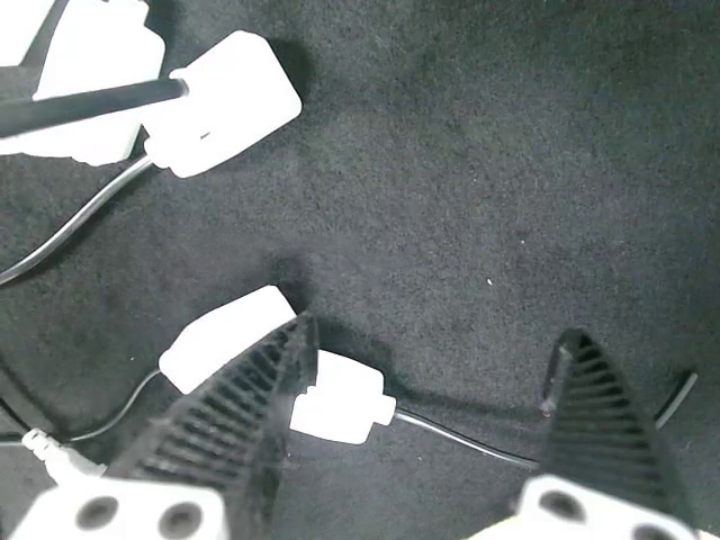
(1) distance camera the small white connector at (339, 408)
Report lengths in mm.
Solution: 192 mm.
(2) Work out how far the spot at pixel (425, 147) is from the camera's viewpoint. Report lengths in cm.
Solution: 17.6 cm.
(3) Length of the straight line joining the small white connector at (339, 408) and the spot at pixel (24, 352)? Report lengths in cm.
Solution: 14.7 cm.
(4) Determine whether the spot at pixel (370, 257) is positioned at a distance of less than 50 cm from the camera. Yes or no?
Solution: Yes.
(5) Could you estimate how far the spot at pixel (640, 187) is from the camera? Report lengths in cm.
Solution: 17.1 cm.
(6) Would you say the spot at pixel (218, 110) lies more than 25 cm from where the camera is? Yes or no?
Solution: No.
